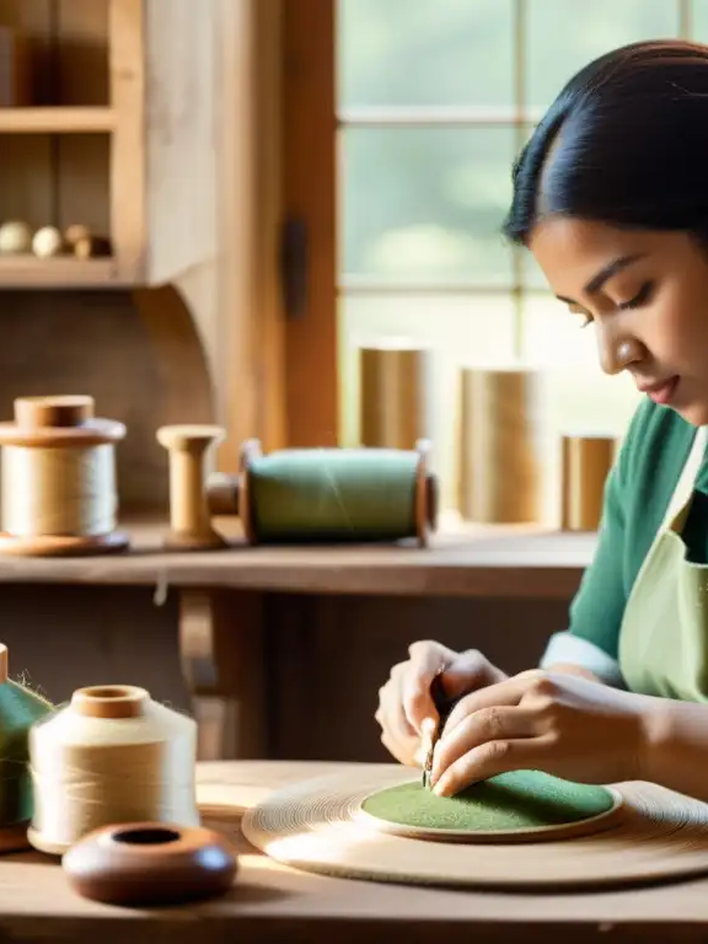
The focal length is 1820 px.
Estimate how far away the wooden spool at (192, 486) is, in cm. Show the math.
Endpoints: (190, 424), (190, 549)
Physical size ≈ 18.2 cm
Size in the image = 549 − 424 = 125 px
Depth = focal length × physical size / size in the image = 1820 × 18.2 / 125 = 265.0 cm
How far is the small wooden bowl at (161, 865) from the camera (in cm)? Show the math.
Endpoints: (62, 865), (238, 865)
Physical size ≈ 13.9 cm
Size in the image = 238 − 62 = 176 px
Depth = focal length × physical size / size in the image = 1820 × 13.9 / 176 = 143.7 cm
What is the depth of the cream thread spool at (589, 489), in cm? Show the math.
Endpoints: (588, 436), (588, 531)
Physical size ≈ 14.6 cm
Size in the image = 531 − 436 = 95 px
Depth = focal length × physical size / size in the image = 1820 × 14.6 / 95 = 279.7 cm
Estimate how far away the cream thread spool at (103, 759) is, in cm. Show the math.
Endpoints: (30, 769), (195, 769)
Physical size ≈ 14.1 cm
Size in the image = 195 − 30 = 165 px
Depth = focal length × physical size / size in the image = 1820 × 14.1 / 165 = 155.5 cm
